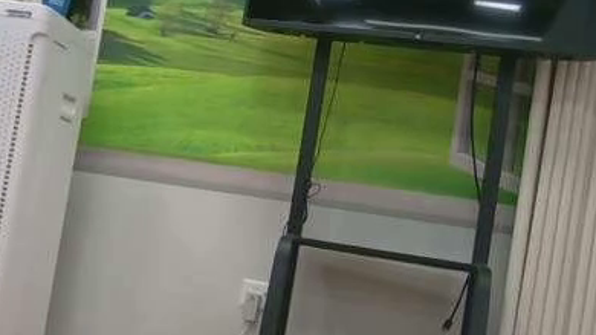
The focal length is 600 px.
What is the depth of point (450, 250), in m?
1.751
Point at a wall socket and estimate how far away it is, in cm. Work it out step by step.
Location: (252, 289)
Endpoints: (247, 323), (256, 280)
Size in the image = √((256 − 247)² + (323 − 280)²) = 44 px
Actual size ≈ 13.5 cm
Depth = focal length × actual size ÷ size in the image = 600 × 13.5 ÷ 44 = 184.1 cm
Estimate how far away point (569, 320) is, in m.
1.566
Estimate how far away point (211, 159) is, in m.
1.884
